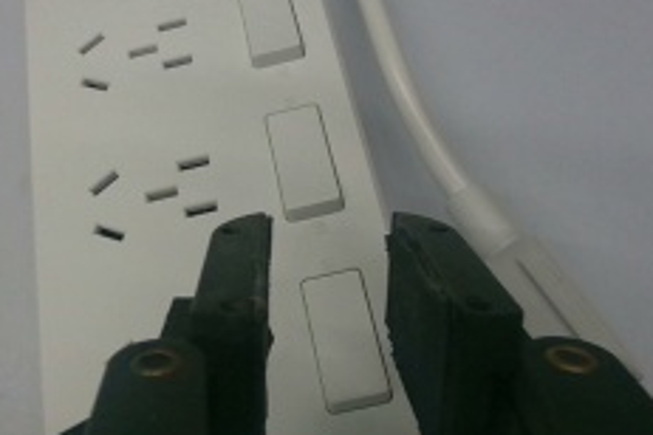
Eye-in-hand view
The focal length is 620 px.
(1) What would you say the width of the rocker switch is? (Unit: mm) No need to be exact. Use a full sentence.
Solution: The span of the rocker switch from edge to edge is 13 mm.
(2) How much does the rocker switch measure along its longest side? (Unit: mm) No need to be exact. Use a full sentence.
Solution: Measured end to end, the rocker switch is approximately 29 mm.
